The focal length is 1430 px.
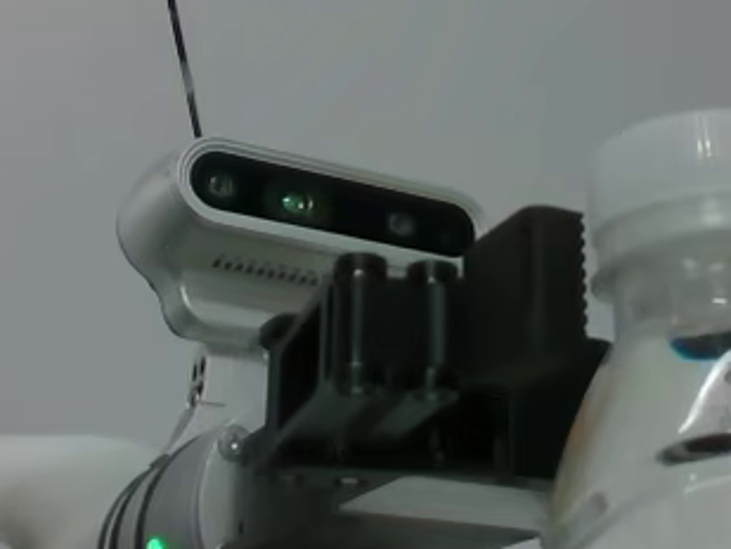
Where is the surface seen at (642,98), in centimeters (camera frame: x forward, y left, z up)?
(78.3, -15.2, 9.7)

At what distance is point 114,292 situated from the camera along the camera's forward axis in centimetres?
75.2

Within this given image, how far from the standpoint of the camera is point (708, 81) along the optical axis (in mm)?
788

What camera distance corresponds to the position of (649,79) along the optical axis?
78.3cm

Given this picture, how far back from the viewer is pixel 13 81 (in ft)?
2.413

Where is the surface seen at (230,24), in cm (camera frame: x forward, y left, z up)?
(74.9, 7.0, 13.1)

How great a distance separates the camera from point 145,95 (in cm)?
74.6

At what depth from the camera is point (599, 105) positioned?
2.559ft

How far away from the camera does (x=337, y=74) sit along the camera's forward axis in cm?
75.9

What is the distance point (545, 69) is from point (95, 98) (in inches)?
9.43

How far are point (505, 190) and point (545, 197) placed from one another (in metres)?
0.023

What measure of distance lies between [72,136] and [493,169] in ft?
0.731

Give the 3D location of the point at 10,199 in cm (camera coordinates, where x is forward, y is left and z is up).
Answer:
(74.0, 18.1, 3.8)

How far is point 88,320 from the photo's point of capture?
2.462ft

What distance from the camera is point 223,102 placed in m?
0.753
